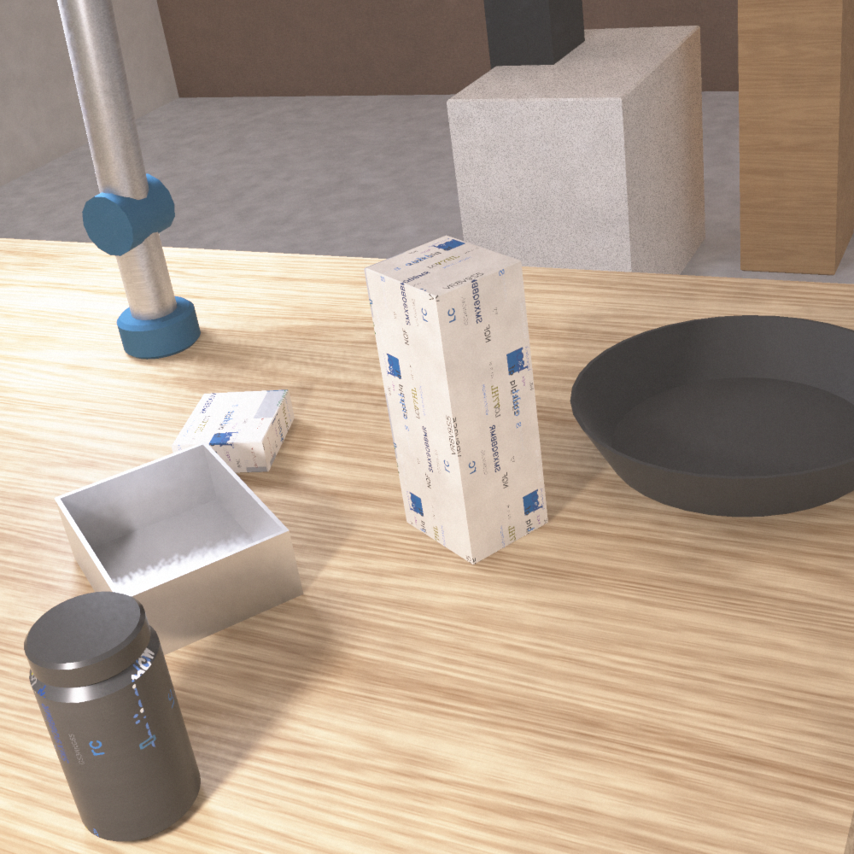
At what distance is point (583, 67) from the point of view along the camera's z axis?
2.487 metres

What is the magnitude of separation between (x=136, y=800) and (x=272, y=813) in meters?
0.071

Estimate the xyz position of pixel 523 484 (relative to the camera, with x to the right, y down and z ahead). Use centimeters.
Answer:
(6.3, 3.8, 81.1)

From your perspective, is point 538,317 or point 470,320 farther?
point 538,317

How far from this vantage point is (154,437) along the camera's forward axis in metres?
1.023

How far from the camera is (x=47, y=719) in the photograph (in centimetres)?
60.2

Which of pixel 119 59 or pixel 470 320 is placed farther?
pixel 119 59

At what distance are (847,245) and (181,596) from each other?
2.333m

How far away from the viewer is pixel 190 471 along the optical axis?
0.898m

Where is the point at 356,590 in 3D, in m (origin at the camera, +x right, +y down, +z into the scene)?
(-0.046, 0.106, 0.800)

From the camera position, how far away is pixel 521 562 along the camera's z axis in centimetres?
80.3

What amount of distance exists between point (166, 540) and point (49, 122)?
12.363 ft

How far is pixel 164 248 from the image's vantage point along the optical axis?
4.682 feet

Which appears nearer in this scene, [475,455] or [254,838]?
[254,838]

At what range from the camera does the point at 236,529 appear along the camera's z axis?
2.879ft

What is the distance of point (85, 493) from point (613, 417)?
38.8cm

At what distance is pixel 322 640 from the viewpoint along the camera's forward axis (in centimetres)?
76.1
